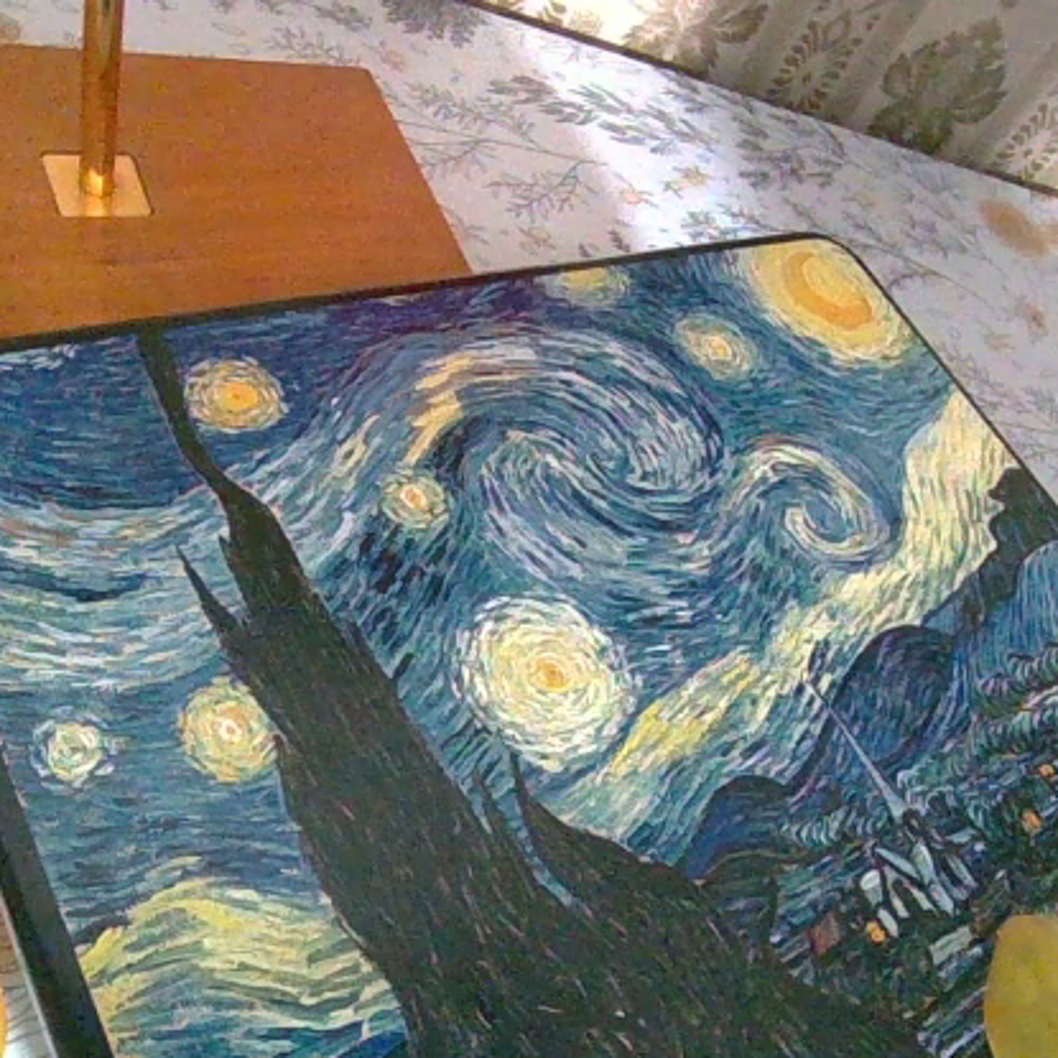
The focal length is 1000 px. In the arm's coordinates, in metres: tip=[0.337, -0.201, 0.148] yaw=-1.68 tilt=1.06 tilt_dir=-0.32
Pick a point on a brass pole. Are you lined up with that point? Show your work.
Brass pole: pixel (103, 121)
Spot straight below the gripper: (366, 1054)
Gap right in the picture ≈ -0.076 m
Gap up in the picture ≈ 0.230 m
Picture right, in the arm's axes = (cos(yaw), sin(yaw)) = (cos(-1.68), sin(-1.68)) = (-0.109, -0.994)
Picture up, in the arm's axes = (-sin(yaw), cos(yaw)) = (0.994, -0.109)
Move = gap right × picture right + gap up × picture up = -0.076 × (-0.109, -0.994) + 0.230 × (0.994, -0.109) = (0.237, 0.050) m
New position = tip + move = (0.337, -0.201) + (0.237, 0.050) = (0.574, -0.151) m
Length of the move = √(0.237² + 0.050²) = 0.242 m
Lined up (within 0.02 m)? 0.242 ≥ 0.02, so no
